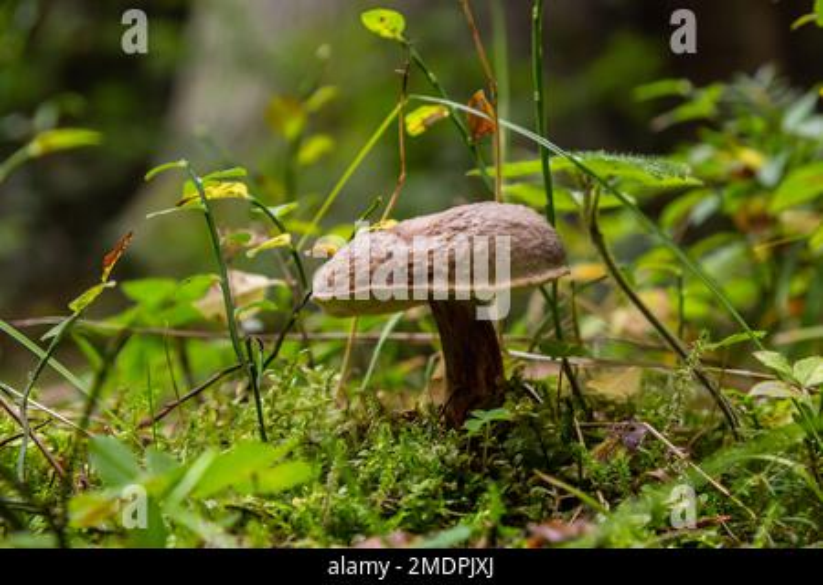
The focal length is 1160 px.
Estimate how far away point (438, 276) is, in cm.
37.4
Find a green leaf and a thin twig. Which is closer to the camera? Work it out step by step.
Green leaf: pixel (238, 467), depth ≈ 31.8 cm
Thin twig: pixel (651, 315), depth ≈ 45.0 cm
Depths: 31.8 < 45.0
Closer to the camera: green leaf
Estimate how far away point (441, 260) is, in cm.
37.5
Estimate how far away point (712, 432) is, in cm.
43.5
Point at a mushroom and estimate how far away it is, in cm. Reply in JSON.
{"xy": [448, 284], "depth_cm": 37.4}
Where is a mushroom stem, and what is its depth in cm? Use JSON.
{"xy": [469, 361], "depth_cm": 42.3}
